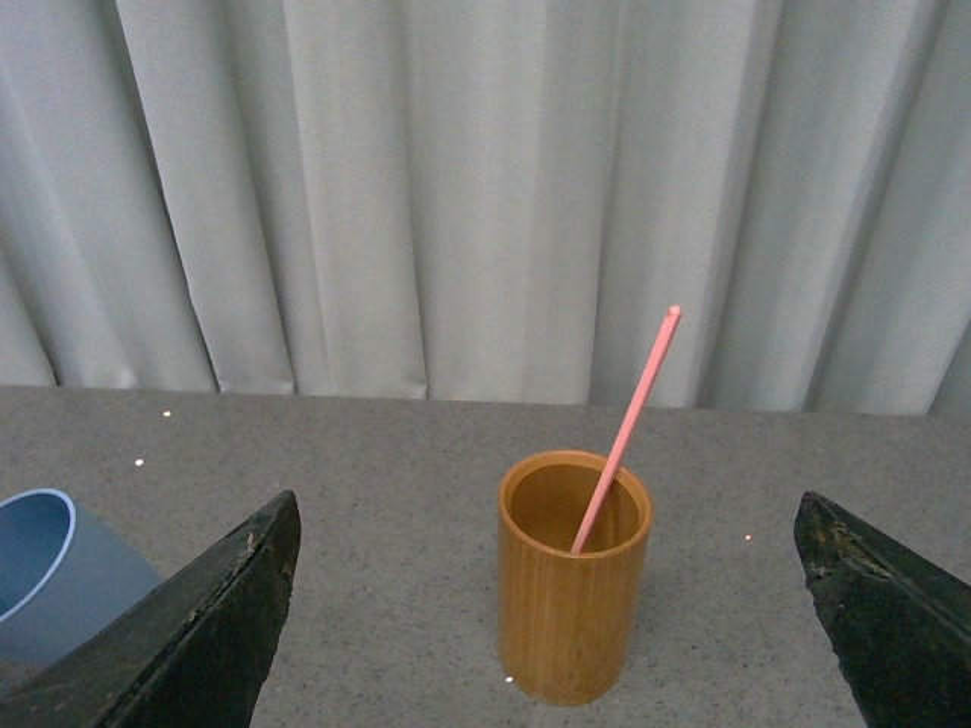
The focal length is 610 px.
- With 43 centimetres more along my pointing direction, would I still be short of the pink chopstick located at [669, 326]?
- No
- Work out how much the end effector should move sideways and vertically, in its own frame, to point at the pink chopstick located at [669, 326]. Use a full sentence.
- Aligning the claw with the pink chopstick located at [669, 326] in gripper coordinates takes 9 centimetres to the right and 7 centimetres down.
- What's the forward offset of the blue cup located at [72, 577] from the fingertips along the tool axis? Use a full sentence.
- The fingertips would come level with the blue cup located at [72, 577] after a forward move of 11 centimetres.
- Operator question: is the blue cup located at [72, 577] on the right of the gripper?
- No
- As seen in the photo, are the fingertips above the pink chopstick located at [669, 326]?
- No.
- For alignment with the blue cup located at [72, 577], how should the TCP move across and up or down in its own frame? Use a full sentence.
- The sideways and vertical offset from the gripper's axis to the blue cup located at [72, 577] is 20 centimetres to the left and 15 centimetres down.
